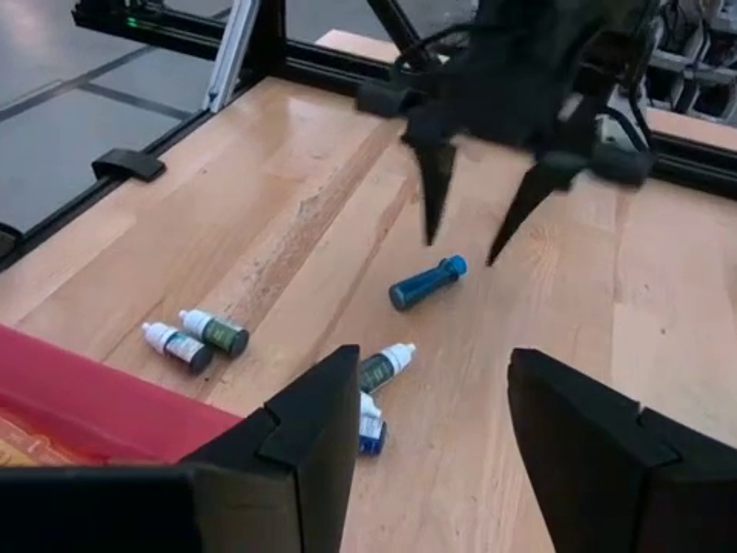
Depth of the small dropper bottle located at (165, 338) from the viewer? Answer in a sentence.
The scene depth at the small dropper bottle located at (165, 338) is 30.0 cm.
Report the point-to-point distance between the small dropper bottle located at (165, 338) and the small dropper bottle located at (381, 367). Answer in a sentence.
The actual distance between the small dropper bottle located at (165, 338) and the small dropper bottle located at (381, 367) is close to 13.3 cm.
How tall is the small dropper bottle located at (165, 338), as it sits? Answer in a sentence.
In this pose, the height of the small dropper bottle located at (165, 338) is 1.8 cm.
